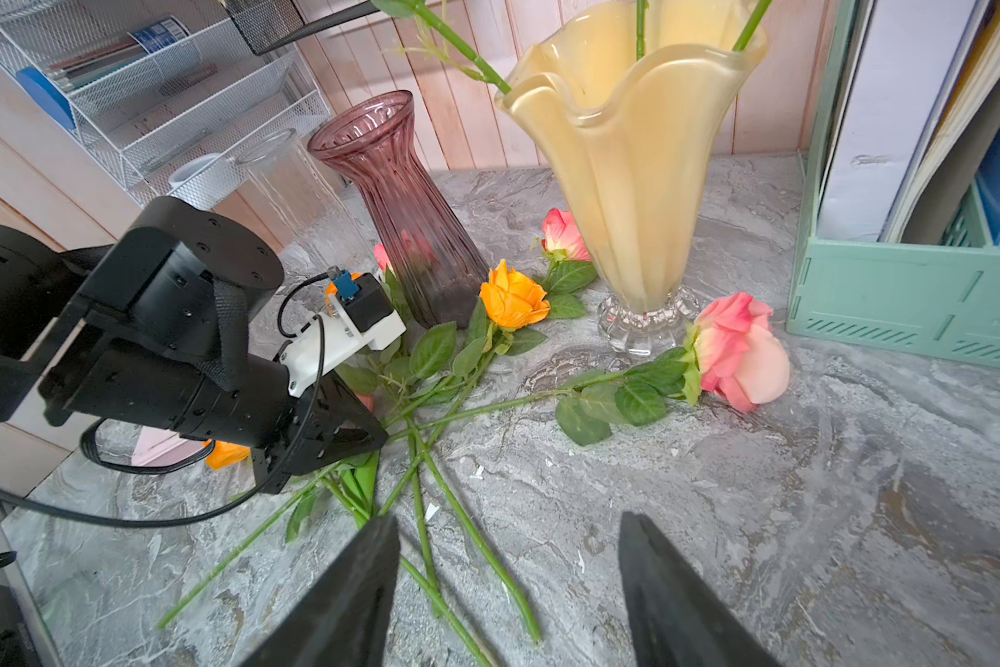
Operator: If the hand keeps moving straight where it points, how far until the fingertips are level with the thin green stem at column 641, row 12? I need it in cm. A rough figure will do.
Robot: 25 cm
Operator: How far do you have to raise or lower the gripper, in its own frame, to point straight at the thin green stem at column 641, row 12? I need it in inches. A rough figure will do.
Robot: up: 5 in
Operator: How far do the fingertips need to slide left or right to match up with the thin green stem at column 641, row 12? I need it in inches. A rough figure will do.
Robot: right: 3 in
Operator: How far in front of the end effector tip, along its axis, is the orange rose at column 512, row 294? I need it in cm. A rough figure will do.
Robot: 28 cm
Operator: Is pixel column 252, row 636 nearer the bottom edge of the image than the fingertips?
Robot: yes
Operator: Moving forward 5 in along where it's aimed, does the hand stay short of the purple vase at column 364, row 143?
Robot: yes
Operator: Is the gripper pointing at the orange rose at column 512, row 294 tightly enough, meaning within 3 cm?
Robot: no
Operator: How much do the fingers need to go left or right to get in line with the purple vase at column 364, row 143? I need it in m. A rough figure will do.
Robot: left: 0.12 m
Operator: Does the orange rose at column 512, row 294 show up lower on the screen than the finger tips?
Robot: no
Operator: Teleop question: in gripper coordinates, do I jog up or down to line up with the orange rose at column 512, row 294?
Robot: down
